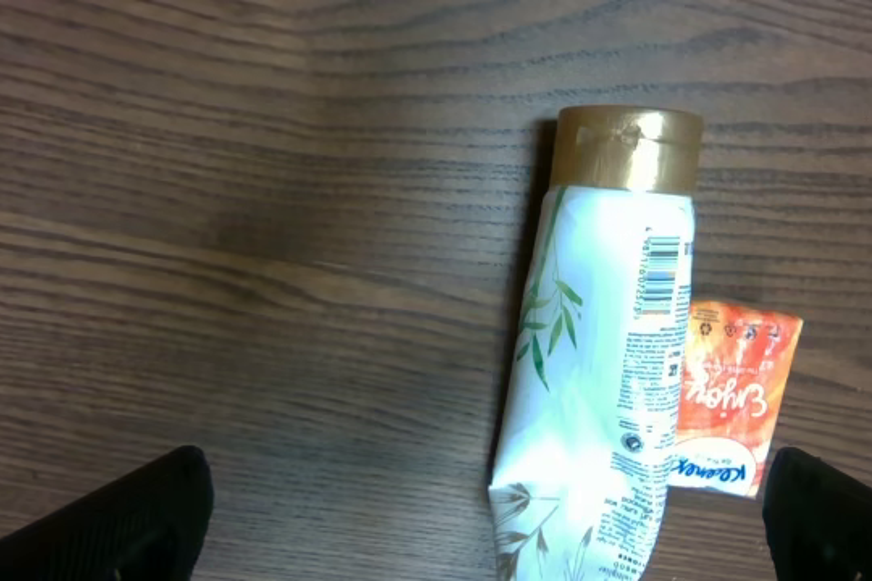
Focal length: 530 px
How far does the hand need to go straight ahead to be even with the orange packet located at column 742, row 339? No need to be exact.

0.09 m

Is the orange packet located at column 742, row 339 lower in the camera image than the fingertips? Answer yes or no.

No

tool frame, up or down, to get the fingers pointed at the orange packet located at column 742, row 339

Down

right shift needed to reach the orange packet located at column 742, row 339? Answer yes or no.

Yes

